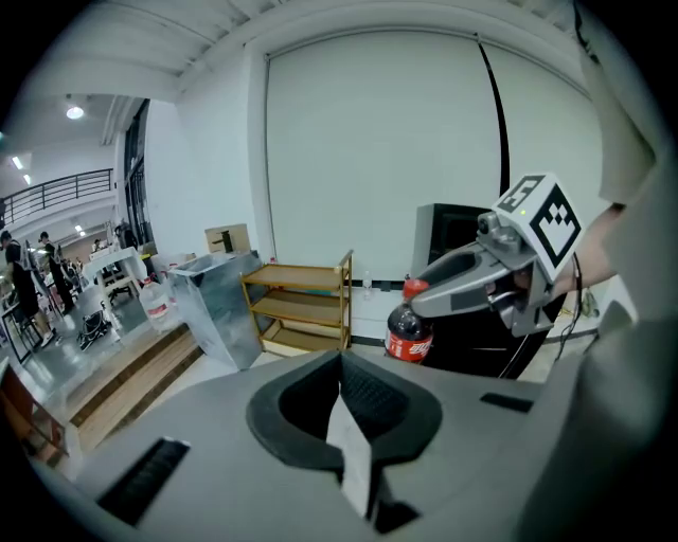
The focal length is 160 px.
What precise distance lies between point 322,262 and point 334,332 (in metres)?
0.598

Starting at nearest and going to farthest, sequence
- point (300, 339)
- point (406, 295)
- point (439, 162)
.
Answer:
point (406, 295) → point (439, 162) → point (300, 339)

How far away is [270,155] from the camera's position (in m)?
1.058

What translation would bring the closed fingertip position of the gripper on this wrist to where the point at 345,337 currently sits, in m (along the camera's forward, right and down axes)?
(1.071, 0.051, 0.464)

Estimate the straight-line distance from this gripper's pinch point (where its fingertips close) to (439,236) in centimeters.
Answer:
34.1

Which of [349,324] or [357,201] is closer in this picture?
[357,201]

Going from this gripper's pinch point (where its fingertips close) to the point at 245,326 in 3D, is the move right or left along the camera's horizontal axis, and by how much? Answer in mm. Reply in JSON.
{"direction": "left", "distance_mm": 682}

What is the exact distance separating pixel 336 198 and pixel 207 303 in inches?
41.71

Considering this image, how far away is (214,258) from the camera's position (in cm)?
113.6

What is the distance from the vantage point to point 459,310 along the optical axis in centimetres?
13.0

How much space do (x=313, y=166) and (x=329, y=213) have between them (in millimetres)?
366

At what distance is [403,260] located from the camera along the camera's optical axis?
1121 mm

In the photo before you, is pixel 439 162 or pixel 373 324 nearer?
pixel 439 162

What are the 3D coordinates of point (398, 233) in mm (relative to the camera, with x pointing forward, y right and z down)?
(1061, 421, -257)

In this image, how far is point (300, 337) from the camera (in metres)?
1.322

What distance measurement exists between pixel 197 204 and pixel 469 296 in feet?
6.367

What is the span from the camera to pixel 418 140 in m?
0.802

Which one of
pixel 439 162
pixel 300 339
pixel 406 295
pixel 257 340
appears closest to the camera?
pixel 406 295

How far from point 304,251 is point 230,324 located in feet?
2.525

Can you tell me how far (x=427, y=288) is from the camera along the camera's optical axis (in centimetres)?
15.9

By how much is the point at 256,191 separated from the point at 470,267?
1.322 meters

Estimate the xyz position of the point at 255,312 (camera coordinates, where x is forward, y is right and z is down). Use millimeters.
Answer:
(1133, -632, 328)

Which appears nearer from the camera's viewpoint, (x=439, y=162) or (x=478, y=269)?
(x=478, y=269)

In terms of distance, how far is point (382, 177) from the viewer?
0.952m

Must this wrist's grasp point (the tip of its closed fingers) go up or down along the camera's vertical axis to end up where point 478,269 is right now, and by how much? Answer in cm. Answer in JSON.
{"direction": "up", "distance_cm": 5.4}

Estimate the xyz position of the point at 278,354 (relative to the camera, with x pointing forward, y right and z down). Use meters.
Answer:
(1.153, -0.480, 0.672)

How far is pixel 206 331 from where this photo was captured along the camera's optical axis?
2.898 ft
